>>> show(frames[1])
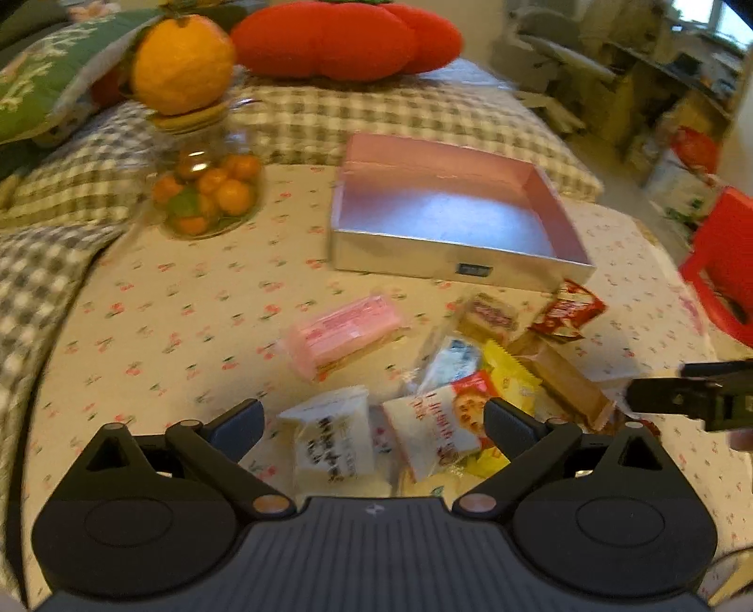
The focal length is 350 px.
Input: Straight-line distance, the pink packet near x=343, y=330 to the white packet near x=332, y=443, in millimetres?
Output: around 80 mm
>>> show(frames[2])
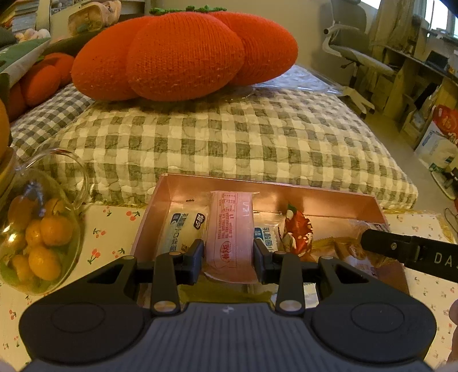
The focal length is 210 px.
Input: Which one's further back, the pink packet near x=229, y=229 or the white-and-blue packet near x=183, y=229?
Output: the white-and-blue packet
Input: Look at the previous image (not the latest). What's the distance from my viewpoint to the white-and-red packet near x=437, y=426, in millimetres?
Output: around 185 mm
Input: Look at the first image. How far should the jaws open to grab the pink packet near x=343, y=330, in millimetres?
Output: around 33 mm
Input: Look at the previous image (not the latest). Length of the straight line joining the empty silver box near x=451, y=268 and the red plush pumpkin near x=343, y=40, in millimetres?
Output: around 318 mm
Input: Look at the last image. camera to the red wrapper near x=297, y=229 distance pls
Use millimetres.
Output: around 190 mm
